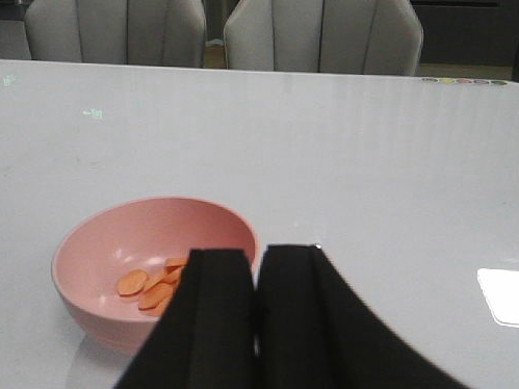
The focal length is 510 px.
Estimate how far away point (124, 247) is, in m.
0.383
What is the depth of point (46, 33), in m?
1.255
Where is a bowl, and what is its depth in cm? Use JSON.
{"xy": [134, 235], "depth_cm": 38.6}
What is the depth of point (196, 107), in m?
0.735
